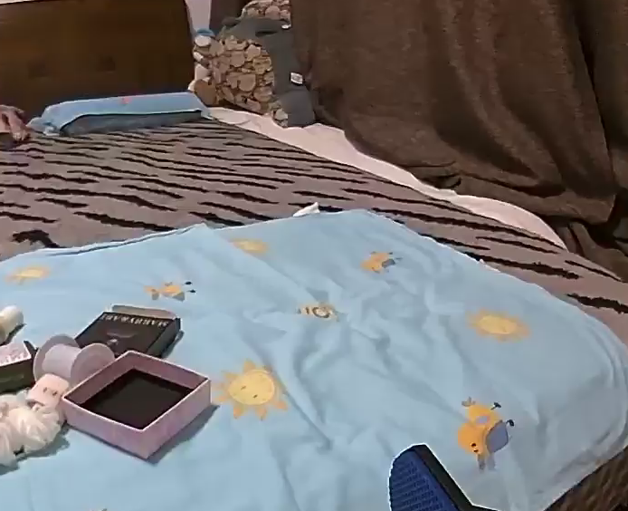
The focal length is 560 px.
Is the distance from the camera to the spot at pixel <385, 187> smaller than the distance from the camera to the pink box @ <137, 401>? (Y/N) N
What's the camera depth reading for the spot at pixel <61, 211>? 0.863 meters
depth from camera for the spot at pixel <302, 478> 0.333 meters
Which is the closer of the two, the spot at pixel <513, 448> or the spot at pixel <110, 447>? the spot at pixel <110, 447>
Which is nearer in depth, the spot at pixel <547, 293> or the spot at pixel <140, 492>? the spot at pixel <140, 492>
